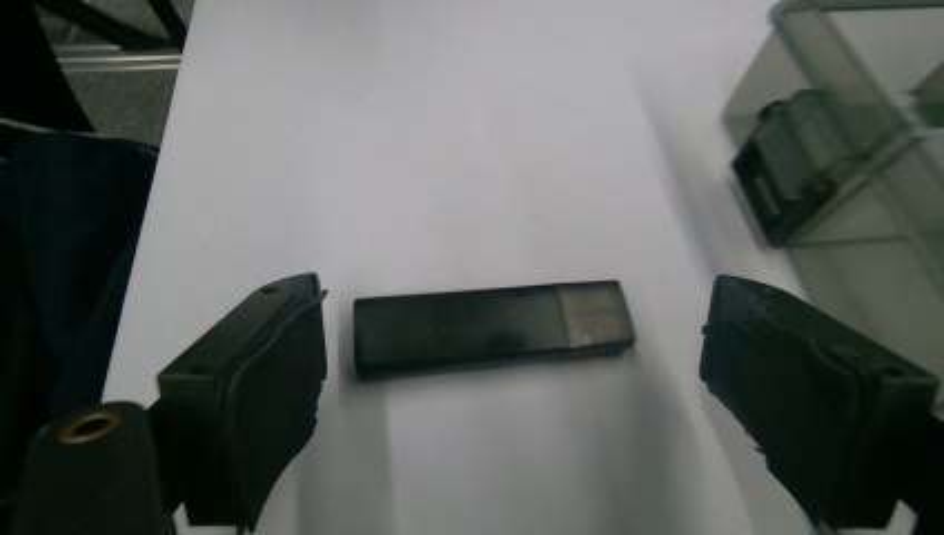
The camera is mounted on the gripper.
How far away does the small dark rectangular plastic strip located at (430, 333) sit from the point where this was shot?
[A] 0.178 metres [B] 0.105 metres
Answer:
B
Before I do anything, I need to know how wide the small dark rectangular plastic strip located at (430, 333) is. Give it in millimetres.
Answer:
16 millimetres
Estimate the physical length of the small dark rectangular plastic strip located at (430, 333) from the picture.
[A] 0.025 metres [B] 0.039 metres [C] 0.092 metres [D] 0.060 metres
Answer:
D
